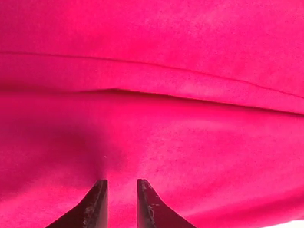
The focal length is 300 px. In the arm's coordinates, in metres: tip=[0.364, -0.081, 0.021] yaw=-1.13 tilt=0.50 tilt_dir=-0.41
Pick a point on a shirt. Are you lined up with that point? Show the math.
Shirt: at (122, 57)
Spot straight below the gripper: (114, 176)
Gap right in the image ~ 0.004 m
Gap up in the image ~ 0.062 m
Image right, in the arm's axes = (cos(yaw), sin(yaw)) = (cos(-1.13), sin(-1.13)) = (0.427, -0.904)
Image up, in the arm's axes = (-sin(yaw), cos(yaw)) = (0.904, 0.427)
Move = gap right * image right + gap up * image up = 0.004 * (0.427, -0.904) + 0.062 * (0.904, 0.427) = (0.058, 0.023) m
Goal = tip + move = (0.364, -0.081) + (0.058, 0.023) = (0.422, -0.058) m
Distance to move = sqrt(0.058**2 + 0.023**2) = 0.062 m
Lined up (within 0.02 m)? 0.062 >= 0.02, so no
